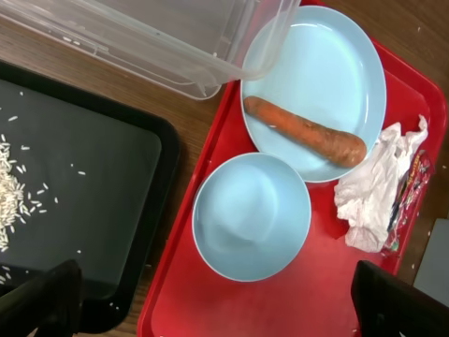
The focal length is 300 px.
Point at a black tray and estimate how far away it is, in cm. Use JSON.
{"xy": [81, 130], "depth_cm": 26.7}
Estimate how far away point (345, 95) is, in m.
0.351
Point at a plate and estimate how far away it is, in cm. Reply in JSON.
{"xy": [325, 82], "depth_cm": 34.2}
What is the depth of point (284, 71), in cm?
32.4
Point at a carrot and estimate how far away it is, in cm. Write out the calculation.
Position in the image: (339, 145)
Endpoints: (246, 110), (364, 157)
Span in the image = √((364 - 246)² + (157 - 110)²) = 127 px
Physical span ≈ 13.6 cm
Depth = focal length × physical span / span in the image = 300 × 13.6 / 127 = 32.1 cm
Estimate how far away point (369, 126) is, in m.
0.354
